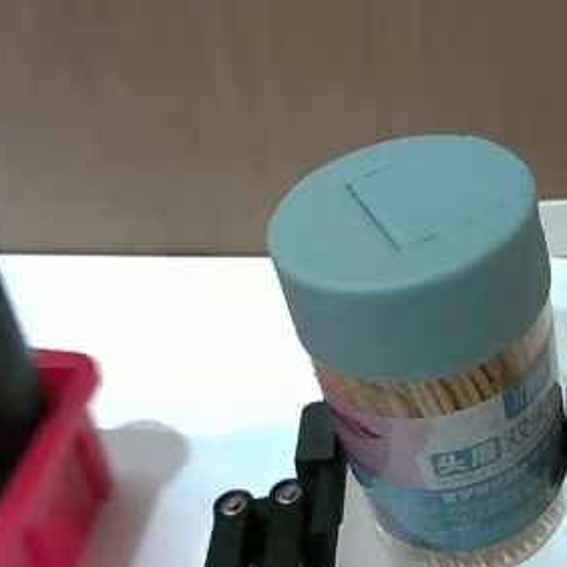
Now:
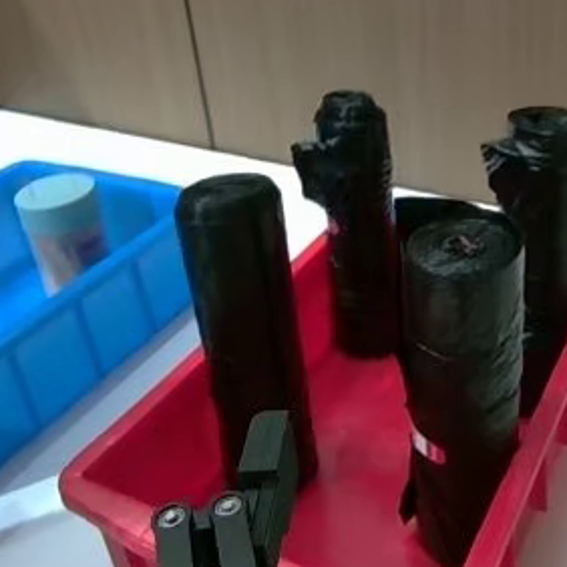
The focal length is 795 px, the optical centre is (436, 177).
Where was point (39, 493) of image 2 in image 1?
out of view
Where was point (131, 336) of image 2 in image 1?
out of view
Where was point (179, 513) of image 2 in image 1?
on the gripper
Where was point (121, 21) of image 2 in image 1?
out of view
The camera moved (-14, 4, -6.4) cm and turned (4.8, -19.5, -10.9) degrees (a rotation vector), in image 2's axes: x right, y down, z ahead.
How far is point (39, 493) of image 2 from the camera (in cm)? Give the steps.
Same point in image 1: out of view, so can't triangulate
Depth by eye ≈ 40.2 cm
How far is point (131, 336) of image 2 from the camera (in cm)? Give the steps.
Same point in image 1: out of view, so can't triangulate
Depth by eye ≈ 49.2 cm
